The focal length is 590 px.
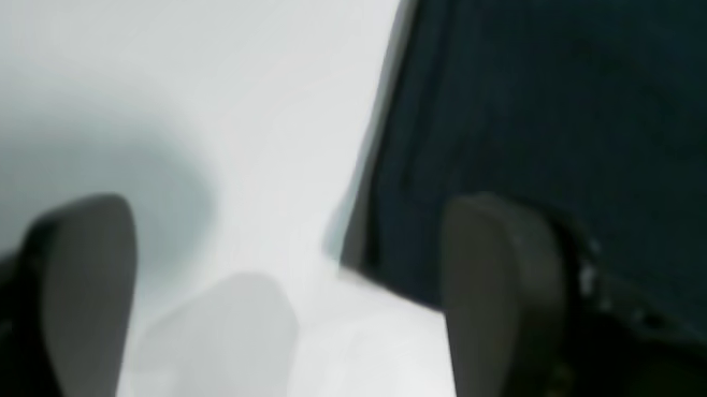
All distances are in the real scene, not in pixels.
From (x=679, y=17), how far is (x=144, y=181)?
0.212m

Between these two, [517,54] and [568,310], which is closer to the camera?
[568,310]

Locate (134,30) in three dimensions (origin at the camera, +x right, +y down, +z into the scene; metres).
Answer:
(-0.059, -0.045, 0.154)

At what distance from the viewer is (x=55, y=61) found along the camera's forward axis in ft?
0.470

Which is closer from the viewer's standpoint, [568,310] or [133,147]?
[568,310]

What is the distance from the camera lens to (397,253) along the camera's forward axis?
0.166 meters

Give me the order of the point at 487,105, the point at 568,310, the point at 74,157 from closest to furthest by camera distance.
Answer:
the point at 568,310 → the point at 74,157 → the point at 487,105

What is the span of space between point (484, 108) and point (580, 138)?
3.8 centimetres

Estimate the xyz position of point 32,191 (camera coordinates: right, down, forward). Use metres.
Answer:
(-0.077, -0.002, 0.133)

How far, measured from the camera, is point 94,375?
0.285 feet

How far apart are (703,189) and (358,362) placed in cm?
14.9

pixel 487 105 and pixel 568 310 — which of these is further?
pixel 487 105

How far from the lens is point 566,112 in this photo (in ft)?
0.673

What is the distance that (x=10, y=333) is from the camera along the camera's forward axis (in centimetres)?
7.1

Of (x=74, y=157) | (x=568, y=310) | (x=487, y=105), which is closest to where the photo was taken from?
(x=568, y=310)

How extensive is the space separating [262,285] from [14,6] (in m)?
0.095

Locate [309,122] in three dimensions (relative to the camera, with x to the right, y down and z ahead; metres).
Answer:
(-0.013, -0.021, 0.167)

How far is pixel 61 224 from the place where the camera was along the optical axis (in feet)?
0.258

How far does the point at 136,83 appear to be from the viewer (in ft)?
0.492

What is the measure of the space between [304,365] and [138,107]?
0.079 meters

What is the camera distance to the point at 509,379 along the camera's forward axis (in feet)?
0.258

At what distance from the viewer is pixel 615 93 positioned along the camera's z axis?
216mm

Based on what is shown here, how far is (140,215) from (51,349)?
7.1cm
